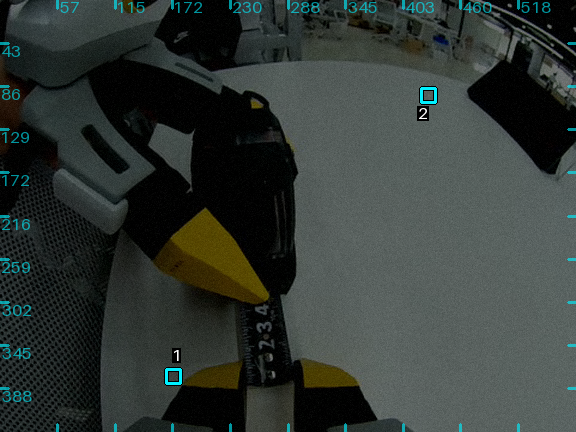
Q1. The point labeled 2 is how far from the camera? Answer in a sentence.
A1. The point labeled 2 appears at a camera distance of 13.5 in.

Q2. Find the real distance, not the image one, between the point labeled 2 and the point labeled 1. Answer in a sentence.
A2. Taking depth into account, the point labeled 2 and the point labeled 1 are 18.9 in apart.

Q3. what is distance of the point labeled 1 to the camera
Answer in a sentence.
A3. In camera coordinates, the point labeled 1 has a depth of 4.4 in.

